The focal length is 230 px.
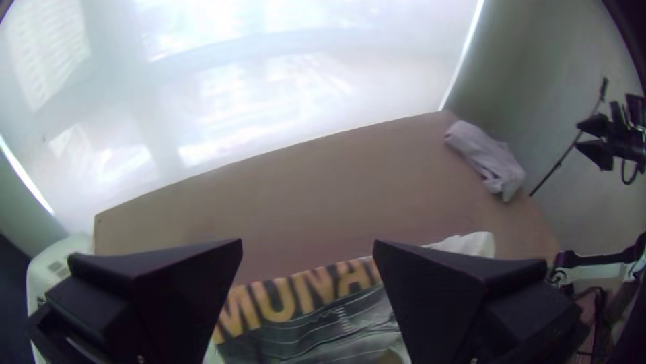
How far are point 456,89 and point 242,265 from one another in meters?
1.286

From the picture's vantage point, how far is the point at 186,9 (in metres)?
0.356

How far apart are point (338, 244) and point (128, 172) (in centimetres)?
67.7

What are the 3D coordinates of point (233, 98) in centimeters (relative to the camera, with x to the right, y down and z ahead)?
(-20.9, -25.1, 60.5)

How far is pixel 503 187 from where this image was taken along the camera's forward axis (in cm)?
47.9

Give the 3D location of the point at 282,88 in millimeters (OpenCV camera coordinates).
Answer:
(-71, -293, 653)

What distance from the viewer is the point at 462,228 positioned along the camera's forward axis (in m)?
0.441

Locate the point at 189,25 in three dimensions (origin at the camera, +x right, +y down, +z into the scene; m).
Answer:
(-0.271, -0.372, 0.390)

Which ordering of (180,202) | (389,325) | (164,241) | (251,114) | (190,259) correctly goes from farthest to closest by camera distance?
(251,114), (180,202), (164,241), (389,325), (190,259)

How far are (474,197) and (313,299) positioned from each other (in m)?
0.493

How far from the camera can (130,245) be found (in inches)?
14.72

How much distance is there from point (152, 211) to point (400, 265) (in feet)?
1.677

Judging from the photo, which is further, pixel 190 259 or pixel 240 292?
pixel 240 292

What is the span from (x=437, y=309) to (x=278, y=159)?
50.1 centimetres

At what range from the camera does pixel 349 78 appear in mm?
718

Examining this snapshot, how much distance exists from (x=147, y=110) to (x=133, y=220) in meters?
0.297

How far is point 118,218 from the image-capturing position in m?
0.406

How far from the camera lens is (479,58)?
0.772m

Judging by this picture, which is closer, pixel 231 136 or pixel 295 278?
pixel 295 278

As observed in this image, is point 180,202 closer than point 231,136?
Yes

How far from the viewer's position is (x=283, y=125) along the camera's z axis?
76.7 cm

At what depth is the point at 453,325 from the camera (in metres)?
0.048

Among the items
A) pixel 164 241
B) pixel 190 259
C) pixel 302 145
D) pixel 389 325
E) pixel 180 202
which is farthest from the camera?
pixel 302 145
